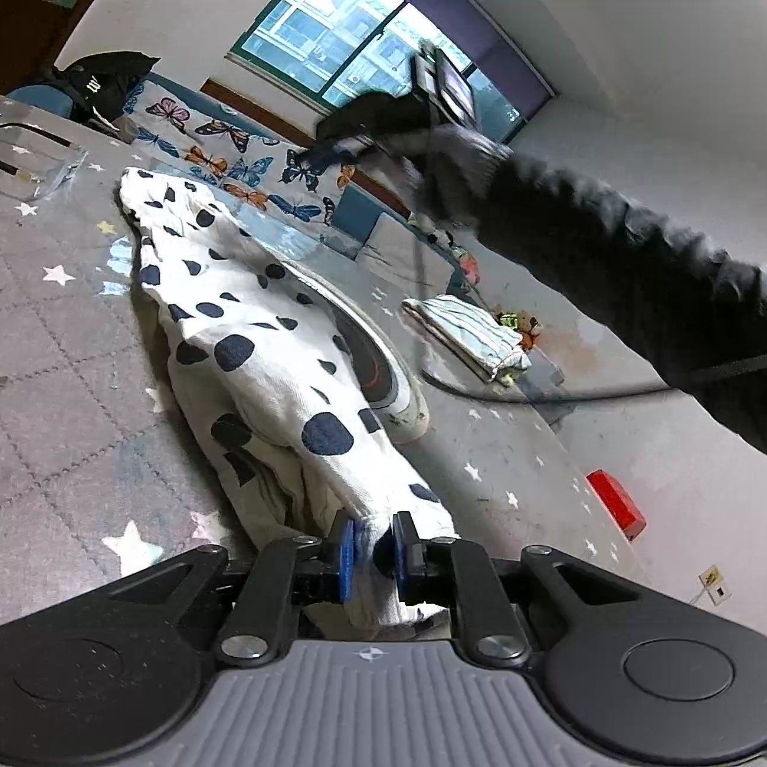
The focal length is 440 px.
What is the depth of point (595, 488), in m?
1.554
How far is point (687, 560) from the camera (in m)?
1.403
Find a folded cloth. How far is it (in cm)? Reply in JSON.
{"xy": [468, 334], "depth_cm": 73.5}
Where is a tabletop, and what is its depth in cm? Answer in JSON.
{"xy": [16, 366], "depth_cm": 15.3}
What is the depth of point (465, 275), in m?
2.557
